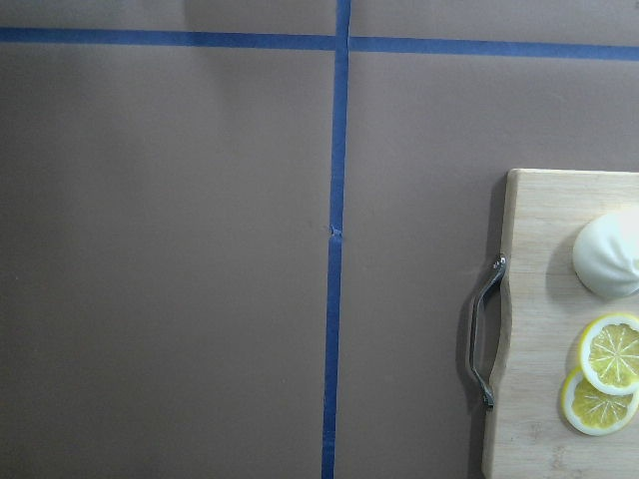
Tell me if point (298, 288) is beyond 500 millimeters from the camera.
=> No
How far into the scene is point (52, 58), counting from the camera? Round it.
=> I'd say 32 centimeters.
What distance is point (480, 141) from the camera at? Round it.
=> The depth is 33 centimeters.
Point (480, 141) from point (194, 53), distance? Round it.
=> Around 21 centimeters.
